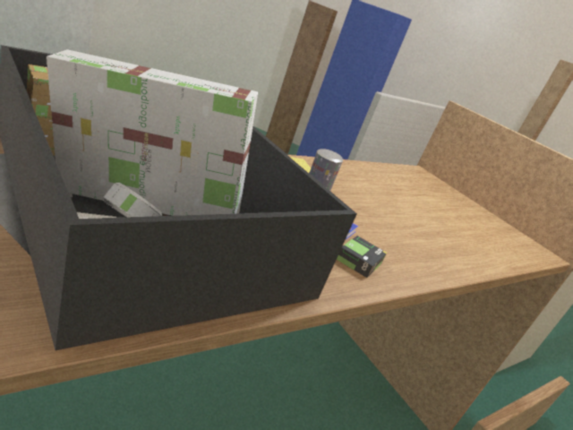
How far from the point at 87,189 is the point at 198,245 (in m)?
0.318

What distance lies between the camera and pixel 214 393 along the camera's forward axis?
1.522 meters

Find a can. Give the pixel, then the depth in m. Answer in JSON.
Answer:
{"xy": [129, 202], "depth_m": 0.628}

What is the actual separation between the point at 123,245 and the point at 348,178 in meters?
0.934

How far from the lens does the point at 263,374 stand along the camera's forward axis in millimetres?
1664

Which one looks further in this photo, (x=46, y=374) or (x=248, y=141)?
(x=248, y=141)

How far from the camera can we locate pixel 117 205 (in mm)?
626

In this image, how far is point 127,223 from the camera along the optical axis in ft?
1.495

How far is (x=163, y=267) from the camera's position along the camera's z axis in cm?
51.6

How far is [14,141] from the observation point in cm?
70.4

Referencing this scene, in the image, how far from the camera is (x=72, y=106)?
0.664 meters

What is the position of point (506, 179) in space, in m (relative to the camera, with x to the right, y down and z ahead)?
(0.718, -0.116, 1.442)

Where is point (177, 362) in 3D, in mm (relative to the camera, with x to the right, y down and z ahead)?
(-391, 530, 1586)

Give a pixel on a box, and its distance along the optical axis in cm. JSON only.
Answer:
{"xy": [361, 256], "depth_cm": 85.7}

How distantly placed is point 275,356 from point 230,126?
51.58 inches

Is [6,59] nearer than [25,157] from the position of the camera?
No

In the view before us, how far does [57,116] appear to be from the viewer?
0.675m

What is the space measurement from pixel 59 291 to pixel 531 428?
2.082 meters

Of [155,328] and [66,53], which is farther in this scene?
[66,53]
